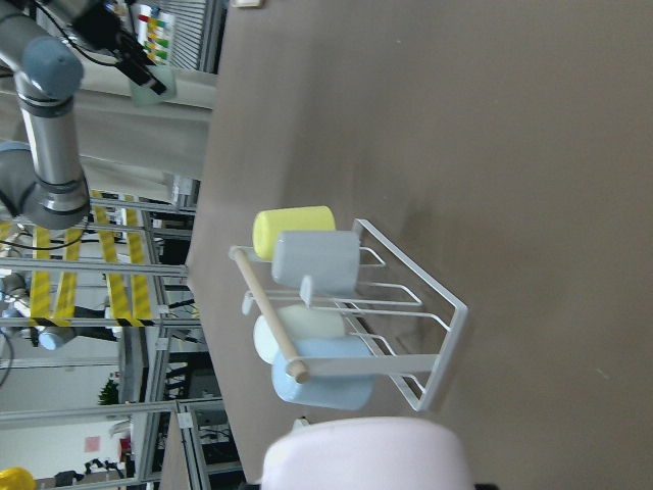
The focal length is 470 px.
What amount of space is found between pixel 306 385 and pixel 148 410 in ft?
5.68

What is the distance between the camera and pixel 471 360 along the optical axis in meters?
0.46

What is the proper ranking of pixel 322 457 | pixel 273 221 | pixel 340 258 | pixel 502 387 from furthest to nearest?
1. pixel 273 221
2. pixel 340 258
3. pixel 502 387
4. pixel 322 457

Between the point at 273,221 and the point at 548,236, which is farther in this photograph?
the point at 273,221

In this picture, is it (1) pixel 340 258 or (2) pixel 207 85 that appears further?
(2) pixel 207 85

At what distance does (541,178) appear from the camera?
0.40 m

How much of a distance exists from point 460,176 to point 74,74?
0.59 metres

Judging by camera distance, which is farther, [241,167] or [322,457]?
[241,167]

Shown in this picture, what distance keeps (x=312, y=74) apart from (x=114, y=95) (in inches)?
53.64

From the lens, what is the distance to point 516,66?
0.43m

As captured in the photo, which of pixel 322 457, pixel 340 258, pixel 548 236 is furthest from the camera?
pixel 340 258

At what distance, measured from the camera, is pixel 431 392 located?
498 millimetres

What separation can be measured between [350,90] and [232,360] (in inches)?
29.54

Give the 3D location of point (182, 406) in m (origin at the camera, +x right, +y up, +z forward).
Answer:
(-0.597, -0.670, 1.936)

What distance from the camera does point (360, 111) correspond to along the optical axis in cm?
68.6

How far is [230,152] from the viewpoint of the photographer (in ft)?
4.39

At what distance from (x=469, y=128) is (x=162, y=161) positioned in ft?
6.24

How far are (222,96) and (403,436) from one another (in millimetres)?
1475

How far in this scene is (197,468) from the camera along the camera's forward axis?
5.493 feet

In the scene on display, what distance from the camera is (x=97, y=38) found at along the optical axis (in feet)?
2.60

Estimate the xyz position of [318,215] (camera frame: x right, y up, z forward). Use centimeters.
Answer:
(-1.1, 3.2, 55.6)

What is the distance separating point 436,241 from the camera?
1.697 ft

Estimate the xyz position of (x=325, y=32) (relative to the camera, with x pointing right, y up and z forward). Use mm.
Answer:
(-3, 364, 812)
